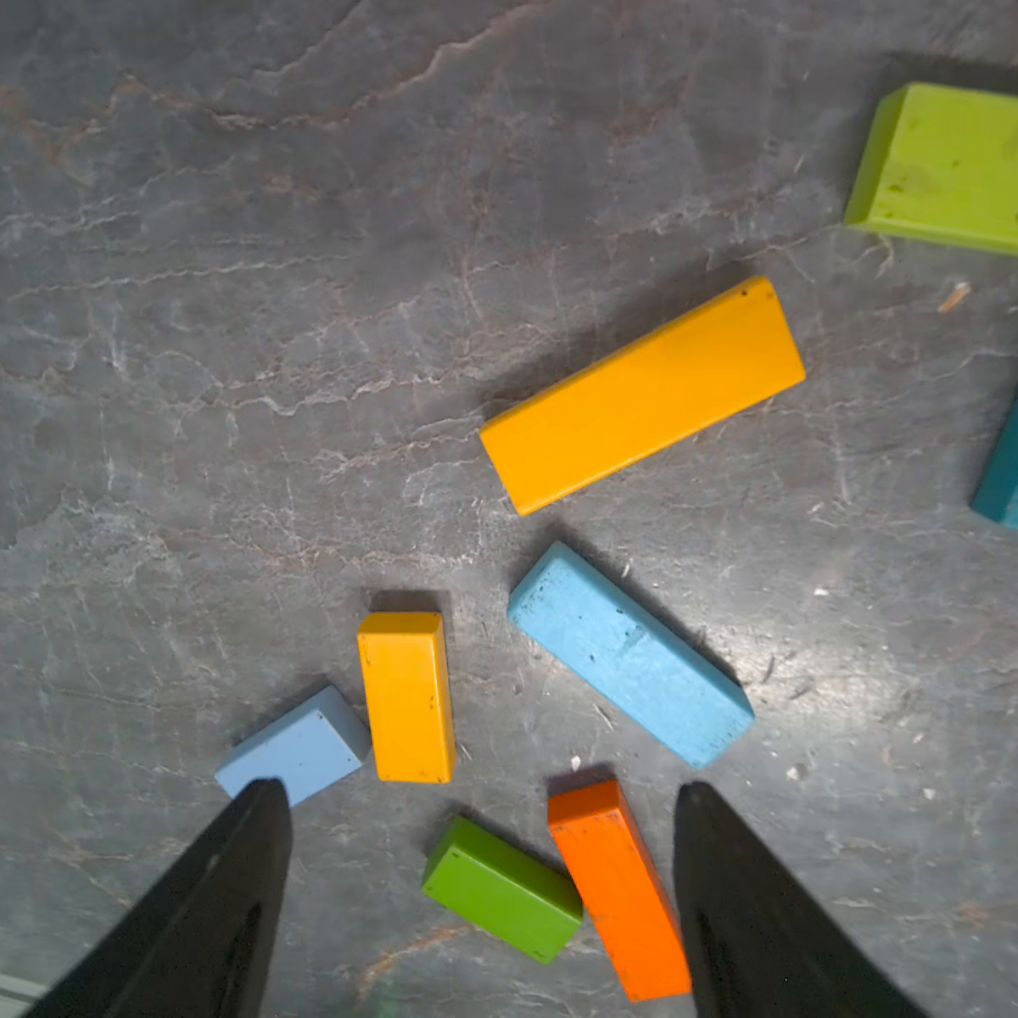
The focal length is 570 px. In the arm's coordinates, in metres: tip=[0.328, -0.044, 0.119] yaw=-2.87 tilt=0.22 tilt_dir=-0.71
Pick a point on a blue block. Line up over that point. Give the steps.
Blue block: pixel (573, 609)
Spot straight below the gripper: (514, 554)
Gap right in the picture ≈ 0.020 m
Gap up in the picture ≈ -0.012 m
Picture right, in the arm's axes = (cos(yaw), sin(yaw)) = (cos(-2.87), sin(-2.87)) = (-0.963, -0.268)
Picture up, in the arm's axes = (-sin(yaw), cos(yaw)) = (0.268, -0.963)
Move = gap right · picture right + gap up · picture up = 0.020 · (-0.963, -0.268) + (-0.012) · (0.268, -0.963) = (-0.022, 0.006) m
New position = tip + move = (0.328, -0.044) + (-0.022, 0.006) = (0.306, -0.038) m
Distance to move = √((-0.022)² + 0.006²) = 0.023 m
Lined up before moving (within 0.02 m)? 0.023 ≥ 0.02, so no
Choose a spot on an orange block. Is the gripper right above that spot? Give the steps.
Orange block: pixel (590, 818)
Spot straight below the gripper: (514, 554)
Gap right in the picture ≈ 0.030 m
Gap up in the picture ≈ -0.091 m
Picture right, in the arm's axes = (cos(yaw), sin(yaw)) = (cos(-2.87), sin(-2.87)) = (-0.963, -0.268)
Picture up, in the arm's axes = (-sin(yaw), cos(yaw)) = (0.268, -0.963)
Move = gap right · picture right + gap up · picture up = 0.030 · (-0.963, -0.268) + (-0.091) · (0.268, -0.963) = (-0.053, 0.080) m
New position = tip + move = (0.328, -0.044) + (-0.053, 0.080) = (0.275, 0.036) m
Distance to move = √((-0.053)² + 0.080²) = 0.096 m
Lined up (within 0.02 m)? 0.096 ≥ 0.02, so no
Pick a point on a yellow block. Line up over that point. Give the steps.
Yellow block: pixel (714, 362)
Spot straight below the gripper: (514, 554)
Gap right in the picture ≈ 0.056 m
Gap up in the picture ≈ 0.063 m
Picture right, in the arm's axes = (cos(yaw), sin(yaw)) = (cos(-2.87), sin(-2.87)) = (-0.963, -0.268)
Picture up, in the arm's axes = (-sin(yaw), cos(yaw)) = (0.268, -0.963)
Move = gap right · picture right + gap up · picture up = 0.056 · (-0.963, -0.268) + 0.063 · (0.268, -0.963) = (-0.037, -0.076) m
New position = tip + move = (0.328, -0.044) + (-0.037, -0.076) = (0.291, -0.120) m
Distance to move = √((-0.037)² + (-0.076)²) = 0.085 m
Lined up before moving (within 0.02 m)? 0.085 ≥ 0.02, so no
